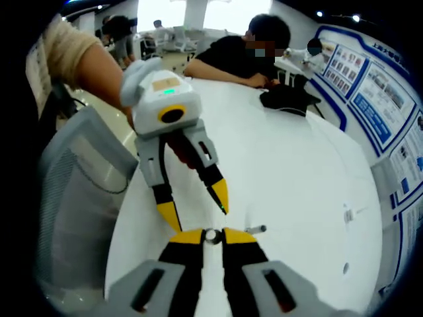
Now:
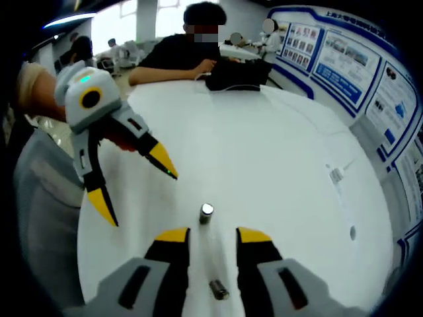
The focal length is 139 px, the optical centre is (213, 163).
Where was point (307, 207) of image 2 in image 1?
[320, 238]
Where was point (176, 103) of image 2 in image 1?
[232, 112]
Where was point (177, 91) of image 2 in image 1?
[233, 98]
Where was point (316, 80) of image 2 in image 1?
[352, 110]
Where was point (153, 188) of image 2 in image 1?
[209, 197]
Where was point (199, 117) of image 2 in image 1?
[254, 135]
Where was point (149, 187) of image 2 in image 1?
[205, 195]
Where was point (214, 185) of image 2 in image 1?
[261, 205]
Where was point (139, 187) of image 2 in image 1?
[195, 193]
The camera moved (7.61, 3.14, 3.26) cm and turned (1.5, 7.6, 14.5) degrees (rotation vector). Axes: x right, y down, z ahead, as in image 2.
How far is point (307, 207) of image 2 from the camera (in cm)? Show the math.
Match in image 1: (320, 238)
Lens distortion: too large to triangulate
Depth: about 22.2 cm
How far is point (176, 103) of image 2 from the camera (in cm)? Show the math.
Match in image 1: (232, 112)
Lens distortion: too large to triangulate
Depth: about 37.3 cm
